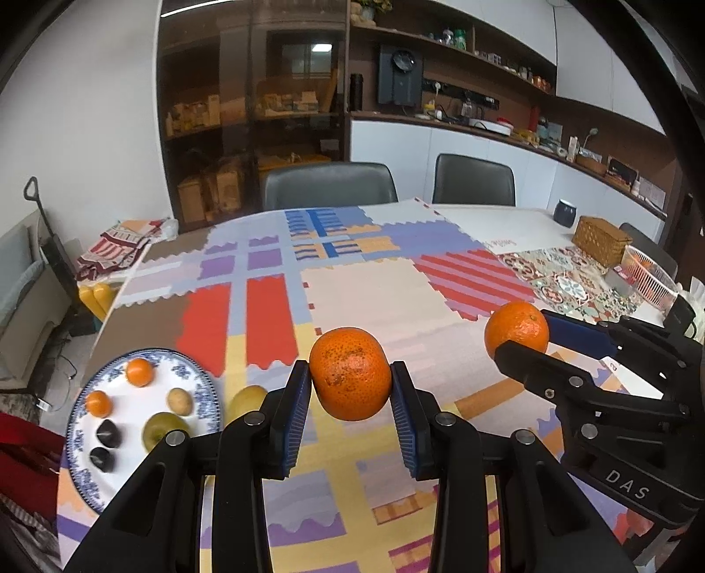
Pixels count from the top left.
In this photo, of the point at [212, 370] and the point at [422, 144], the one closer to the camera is the point at [212, 370].
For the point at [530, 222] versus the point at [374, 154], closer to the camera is the point at [530, 222].
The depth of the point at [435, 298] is 37.8 centimetres.
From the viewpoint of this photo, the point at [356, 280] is 40.6 centimetres away.
